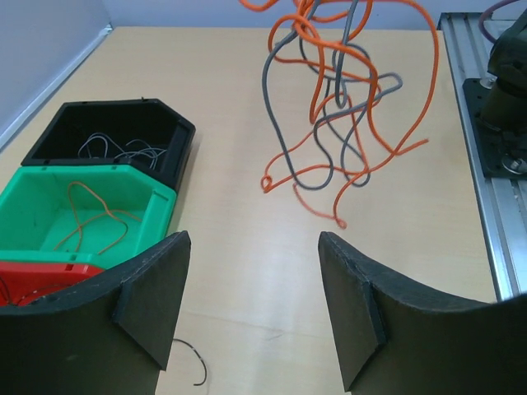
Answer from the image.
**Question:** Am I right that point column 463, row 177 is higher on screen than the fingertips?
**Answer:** Yes

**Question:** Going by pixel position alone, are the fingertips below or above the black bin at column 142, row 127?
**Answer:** Below

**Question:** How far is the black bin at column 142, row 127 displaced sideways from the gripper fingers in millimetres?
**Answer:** 172 mm left

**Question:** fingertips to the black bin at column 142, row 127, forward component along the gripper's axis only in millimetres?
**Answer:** About 294 mm

